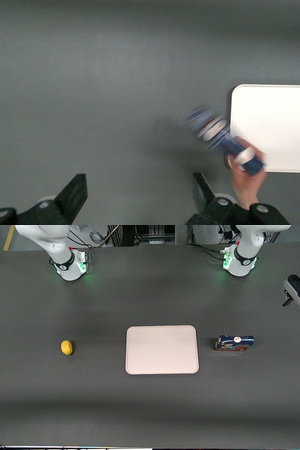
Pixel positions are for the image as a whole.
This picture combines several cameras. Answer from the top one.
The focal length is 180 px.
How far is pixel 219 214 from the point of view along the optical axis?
9.2cm

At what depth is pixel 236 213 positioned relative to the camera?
98mm

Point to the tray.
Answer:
(272, 108)

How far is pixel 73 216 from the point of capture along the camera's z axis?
12.4 cm

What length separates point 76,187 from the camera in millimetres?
130

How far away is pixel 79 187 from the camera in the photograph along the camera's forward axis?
0.13 meters

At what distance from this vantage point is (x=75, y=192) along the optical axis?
0.415ft
